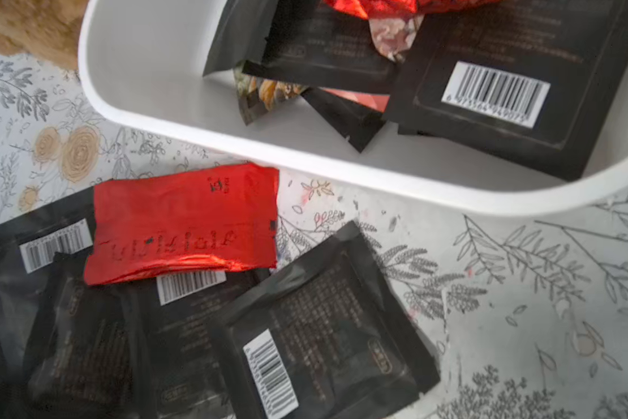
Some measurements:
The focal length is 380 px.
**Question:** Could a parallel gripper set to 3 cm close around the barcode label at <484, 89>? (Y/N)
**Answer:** Y

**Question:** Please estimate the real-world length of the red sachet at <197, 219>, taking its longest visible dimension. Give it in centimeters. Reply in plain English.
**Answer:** around 10.0 cm

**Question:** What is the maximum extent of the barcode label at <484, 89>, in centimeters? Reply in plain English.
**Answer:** Somewhere around 3.5 cm.

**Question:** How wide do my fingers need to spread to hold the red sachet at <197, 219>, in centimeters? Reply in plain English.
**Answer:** My estimate is 4.8 cm.

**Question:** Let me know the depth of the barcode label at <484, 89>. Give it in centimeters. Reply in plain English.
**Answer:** It's roughly 14.6 cm from the lens.

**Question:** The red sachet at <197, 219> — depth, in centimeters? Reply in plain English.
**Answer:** That's 18.9 cm.

